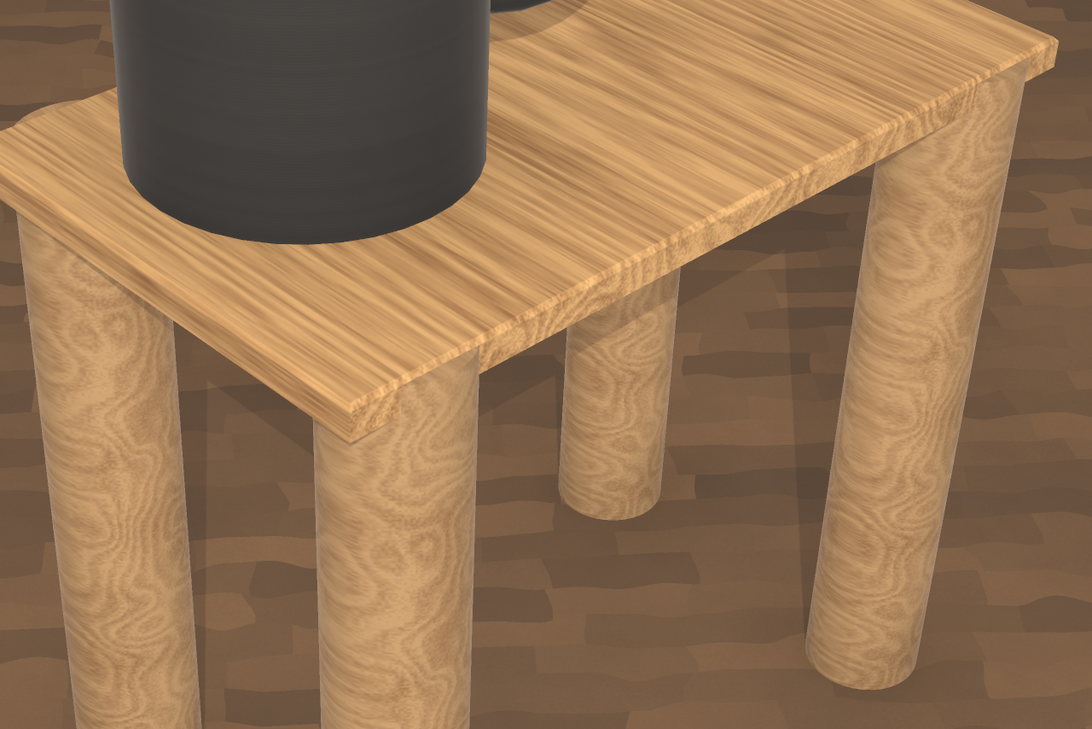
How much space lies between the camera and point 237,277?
0.374 metres

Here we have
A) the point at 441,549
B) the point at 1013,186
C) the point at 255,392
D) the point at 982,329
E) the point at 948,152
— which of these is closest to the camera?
the point at 441,549

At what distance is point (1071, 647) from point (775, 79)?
19.4 centimetres

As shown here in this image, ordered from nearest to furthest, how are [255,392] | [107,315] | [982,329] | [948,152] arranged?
[107,315]
[948,152]
[255,392]
[982,329]

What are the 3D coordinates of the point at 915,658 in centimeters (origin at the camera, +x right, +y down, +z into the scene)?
(9.1, 7.3, 54.5)

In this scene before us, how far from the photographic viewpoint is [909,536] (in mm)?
513

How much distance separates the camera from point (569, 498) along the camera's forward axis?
1.944ft

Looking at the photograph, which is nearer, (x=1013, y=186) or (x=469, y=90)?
(x=469, y=90)

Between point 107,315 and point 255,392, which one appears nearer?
point 107,315

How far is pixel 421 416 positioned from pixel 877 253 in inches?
6.05

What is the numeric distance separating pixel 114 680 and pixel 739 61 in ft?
0.612

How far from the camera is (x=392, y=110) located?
0.373 meters

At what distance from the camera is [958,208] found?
1.511 ft

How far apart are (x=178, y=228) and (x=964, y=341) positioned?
18.6 centimetres

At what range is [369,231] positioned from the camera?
385 millimetres

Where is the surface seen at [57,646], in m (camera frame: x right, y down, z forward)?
(-0.120, 0.069, 0.542)

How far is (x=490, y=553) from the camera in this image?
22.71 inches

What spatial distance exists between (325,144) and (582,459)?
224 millimetres

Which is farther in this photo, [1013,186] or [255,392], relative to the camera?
[1013,186]

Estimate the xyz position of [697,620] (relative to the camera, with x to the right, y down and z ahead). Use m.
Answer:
(0.038, 0.065, 0.559)

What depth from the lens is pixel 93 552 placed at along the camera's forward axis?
0.454m

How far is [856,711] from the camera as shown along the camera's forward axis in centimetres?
53.4

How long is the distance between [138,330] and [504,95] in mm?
84
